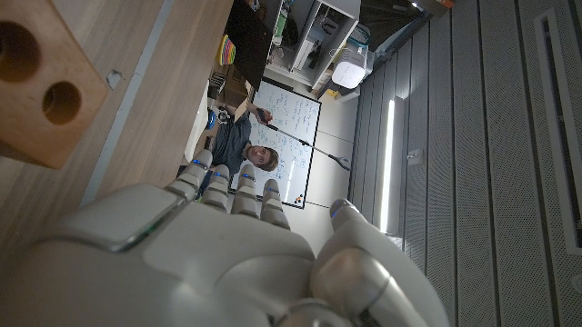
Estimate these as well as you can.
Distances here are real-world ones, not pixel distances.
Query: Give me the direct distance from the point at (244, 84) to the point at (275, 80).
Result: Close to 1.51 meters.
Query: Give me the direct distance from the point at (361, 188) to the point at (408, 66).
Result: Close to 1.30 meters.
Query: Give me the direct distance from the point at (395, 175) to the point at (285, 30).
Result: Close to 1.78 meters.
